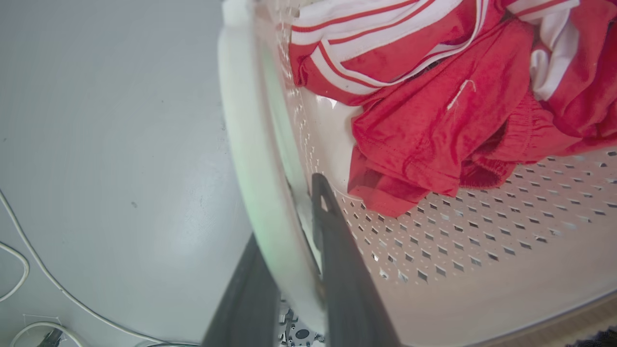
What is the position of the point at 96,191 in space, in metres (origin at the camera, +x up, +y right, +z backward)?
(-0.051, -0.435, -0.469)

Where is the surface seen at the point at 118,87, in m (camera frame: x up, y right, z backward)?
(0.147, -0.350, -0.423)

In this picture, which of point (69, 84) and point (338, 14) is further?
point (69, 84)

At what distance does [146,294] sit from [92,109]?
0.368m

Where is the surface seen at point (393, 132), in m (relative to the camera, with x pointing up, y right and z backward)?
(0.032, 0.080, -0.223)

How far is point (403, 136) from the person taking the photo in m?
0.220

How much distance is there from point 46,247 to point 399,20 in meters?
0.764

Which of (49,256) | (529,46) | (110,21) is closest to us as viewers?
(529,46)

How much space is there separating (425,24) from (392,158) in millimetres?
121

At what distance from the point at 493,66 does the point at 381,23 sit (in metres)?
0.109

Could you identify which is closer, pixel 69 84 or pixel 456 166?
pixel 456 166

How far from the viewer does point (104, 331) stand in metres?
0.469

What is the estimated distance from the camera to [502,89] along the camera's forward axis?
0.207 meters

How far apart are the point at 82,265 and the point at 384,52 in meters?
0.700

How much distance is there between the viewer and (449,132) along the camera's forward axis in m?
0.213

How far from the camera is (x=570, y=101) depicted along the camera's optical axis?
0.614 feet

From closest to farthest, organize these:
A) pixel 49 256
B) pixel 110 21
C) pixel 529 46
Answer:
pixel 529 46, pixel 110 21, pixel 49 256

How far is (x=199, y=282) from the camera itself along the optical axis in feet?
1.392

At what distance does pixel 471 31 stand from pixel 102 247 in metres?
0.696

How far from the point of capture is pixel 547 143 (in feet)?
0.682

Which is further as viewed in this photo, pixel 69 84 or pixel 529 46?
pixel 69 84

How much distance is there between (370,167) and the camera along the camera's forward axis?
0.238 meters

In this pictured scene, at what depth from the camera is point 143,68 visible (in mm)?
419
